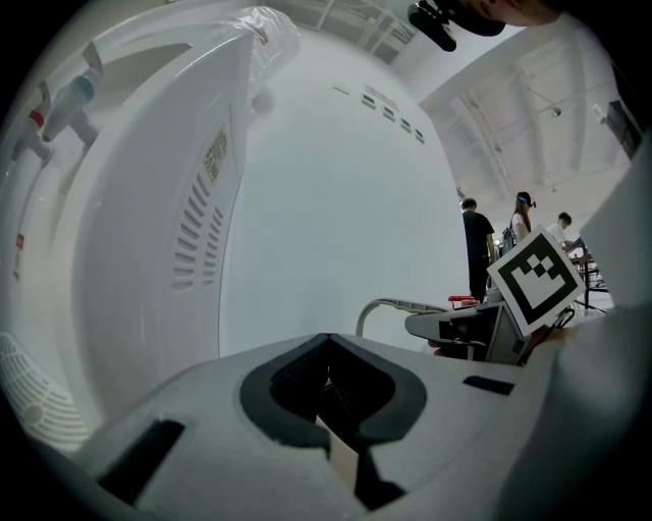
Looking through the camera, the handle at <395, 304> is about 21.4 cm away.
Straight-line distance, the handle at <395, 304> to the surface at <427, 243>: 49.1 cm.
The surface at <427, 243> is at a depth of 56.9 cm.
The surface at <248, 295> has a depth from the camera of 29.3 cm.
